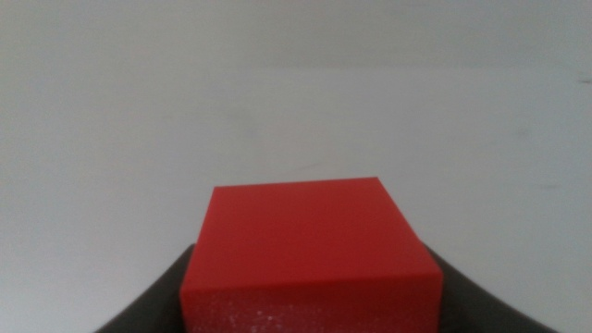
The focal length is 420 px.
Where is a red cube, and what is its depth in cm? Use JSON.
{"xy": [311, 264], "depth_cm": 8.1}
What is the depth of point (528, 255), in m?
0.223
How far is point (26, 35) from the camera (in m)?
0.178
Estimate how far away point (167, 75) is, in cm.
18.7
